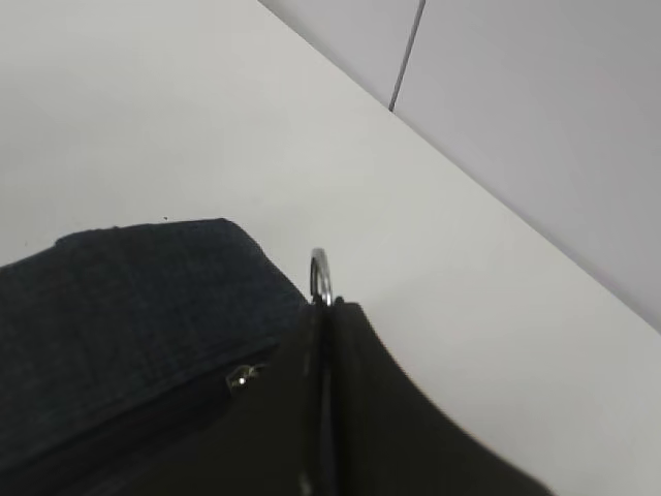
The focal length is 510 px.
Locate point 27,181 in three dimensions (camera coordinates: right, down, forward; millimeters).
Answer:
(-243, -38, 406)

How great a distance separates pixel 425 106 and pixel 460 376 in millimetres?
263

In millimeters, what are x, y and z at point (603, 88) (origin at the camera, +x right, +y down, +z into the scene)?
(182, -94, 343)

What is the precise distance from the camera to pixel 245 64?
0.548m

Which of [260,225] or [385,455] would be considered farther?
[260,225]

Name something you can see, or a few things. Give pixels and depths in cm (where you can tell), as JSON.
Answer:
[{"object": "bag", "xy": [135, 300], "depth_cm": 12.8}, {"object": "metal ring", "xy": [321, 277]}]

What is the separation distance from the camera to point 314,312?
10.9 centimetres

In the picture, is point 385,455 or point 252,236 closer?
point 385,455

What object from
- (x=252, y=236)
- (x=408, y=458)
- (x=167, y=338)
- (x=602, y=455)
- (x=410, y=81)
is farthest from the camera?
(x=410, y=81)

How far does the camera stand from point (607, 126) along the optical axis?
0.351m

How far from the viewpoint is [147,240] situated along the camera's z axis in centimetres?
13.5

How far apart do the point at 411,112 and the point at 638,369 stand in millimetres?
294

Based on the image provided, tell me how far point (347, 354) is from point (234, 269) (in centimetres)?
6.3

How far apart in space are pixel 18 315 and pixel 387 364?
86 mm

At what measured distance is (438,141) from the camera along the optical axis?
49.1 centimetres

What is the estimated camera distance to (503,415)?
0.320m

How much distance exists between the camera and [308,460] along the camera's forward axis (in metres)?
0.062

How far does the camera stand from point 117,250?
12.9 cm
